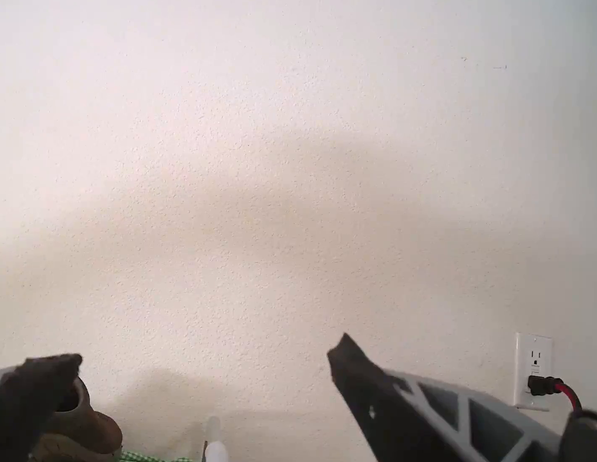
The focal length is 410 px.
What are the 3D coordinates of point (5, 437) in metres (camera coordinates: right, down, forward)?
(-0.054, 0.040, 0.063)

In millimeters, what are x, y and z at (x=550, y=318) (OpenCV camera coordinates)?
(403, 135, 669)

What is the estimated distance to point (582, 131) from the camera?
2.718 ft

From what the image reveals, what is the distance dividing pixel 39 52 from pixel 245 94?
0.414 m

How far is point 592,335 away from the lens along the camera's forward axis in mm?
673

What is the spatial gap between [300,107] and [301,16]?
0.224 metres

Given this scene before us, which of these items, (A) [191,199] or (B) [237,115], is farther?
(B) [237,115]

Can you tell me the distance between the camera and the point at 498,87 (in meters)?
0.825

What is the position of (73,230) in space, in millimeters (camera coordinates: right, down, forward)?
(-344, -5, 583)

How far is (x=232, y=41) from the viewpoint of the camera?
765 millimetres

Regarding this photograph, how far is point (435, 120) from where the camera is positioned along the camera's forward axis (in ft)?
2.518

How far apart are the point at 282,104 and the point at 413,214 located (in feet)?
0.942

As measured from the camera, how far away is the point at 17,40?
2.287 ft

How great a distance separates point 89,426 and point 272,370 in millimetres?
271

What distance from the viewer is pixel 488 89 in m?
0.819

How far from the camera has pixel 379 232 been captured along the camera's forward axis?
0.669 metres

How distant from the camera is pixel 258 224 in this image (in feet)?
2.097

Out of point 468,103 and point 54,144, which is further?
point 468,103

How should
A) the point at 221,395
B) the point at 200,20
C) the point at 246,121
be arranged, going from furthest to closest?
the point at 200,20, the point at 246,121, the point at 221,395

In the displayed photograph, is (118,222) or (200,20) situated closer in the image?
(118,222)

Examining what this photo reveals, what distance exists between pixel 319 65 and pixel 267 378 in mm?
557

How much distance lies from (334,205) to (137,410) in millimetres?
427

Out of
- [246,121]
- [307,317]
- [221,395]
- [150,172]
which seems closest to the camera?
[221,395]
